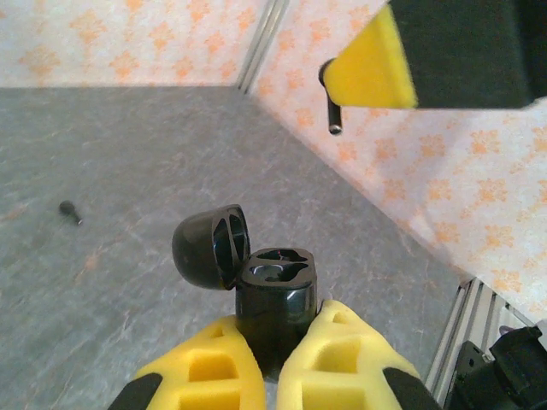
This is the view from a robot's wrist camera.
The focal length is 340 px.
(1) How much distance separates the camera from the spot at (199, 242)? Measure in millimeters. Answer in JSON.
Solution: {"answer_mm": 81}
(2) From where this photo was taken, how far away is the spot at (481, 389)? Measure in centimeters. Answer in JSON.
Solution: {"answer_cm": 42.0}
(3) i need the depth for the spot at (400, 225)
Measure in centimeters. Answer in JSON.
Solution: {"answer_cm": 77.5}
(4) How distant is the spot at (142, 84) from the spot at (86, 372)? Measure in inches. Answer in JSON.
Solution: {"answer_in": 22.3}
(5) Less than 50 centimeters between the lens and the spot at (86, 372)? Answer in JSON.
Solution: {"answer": true}
